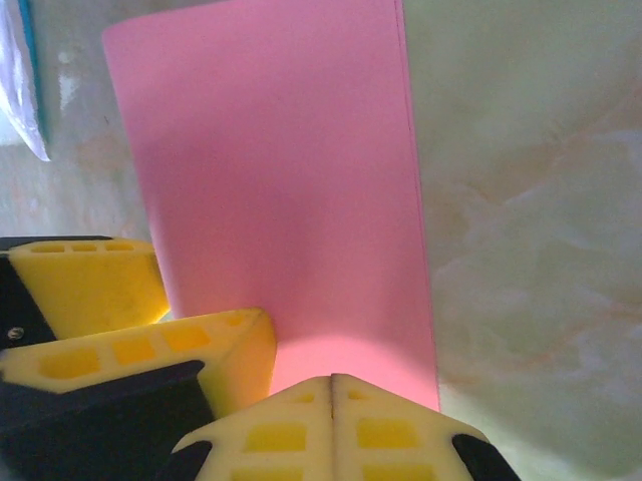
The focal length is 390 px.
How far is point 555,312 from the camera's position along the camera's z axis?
74 mm

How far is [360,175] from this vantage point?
0.094 m

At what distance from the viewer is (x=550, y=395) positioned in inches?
3.10

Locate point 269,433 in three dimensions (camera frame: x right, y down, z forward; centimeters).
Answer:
(-1.0, 3.6, 7.2)

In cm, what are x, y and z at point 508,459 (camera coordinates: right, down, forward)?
(4.2, 5.0, 8.9)

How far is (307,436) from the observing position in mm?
65

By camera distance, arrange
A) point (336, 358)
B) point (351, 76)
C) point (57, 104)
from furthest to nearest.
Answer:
point (57, 104)
point (336, 358)
point (351, 76)

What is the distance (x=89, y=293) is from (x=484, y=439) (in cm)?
13.8

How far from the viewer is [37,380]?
0.071 meters

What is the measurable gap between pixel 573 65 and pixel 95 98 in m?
0.193

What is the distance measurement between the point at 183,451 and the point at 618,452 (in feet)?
0.259

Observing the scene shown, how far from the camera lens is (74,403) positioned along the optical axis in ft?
0.217

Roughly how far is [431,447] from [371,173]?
0.058 metres

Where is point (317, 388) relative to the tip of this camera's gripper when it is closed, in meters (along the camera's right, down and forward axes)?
(-0.003, -0.005, -0.010)

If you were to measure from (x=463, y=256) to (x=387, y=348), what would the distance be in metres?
0.035

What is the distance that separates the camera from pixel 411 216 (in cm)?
8.9

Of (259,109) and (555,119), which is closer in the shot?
(555,119)

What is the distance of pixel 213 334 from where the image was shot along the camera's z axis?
0.318 feet

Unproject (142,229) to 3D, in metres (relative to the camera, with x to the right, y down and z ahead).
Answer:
(-0.086, -0.005, 0.185)

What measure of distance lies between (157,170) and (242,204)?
0.129 ft

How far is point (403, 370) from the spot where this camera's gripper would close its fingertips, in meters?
0.021

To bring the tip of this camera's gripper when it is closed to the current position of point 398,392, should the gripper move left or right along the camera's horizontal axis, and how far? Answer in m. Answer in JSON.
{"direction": "right", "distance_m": 0.018}

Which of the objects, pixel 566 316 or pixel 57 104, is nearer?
pixel 566 316

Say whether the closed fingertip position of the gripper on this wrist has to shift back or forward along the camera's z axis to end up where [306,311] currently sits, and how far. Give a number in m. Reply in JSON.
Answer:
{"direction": "forward", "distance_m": 0.024}

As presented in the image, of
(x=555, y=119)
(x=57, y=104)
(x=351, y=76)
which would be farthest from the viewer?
(x=57, y=104)

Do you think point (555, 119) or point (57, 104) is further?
point (57, 104)

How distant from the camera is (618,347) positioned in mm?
68
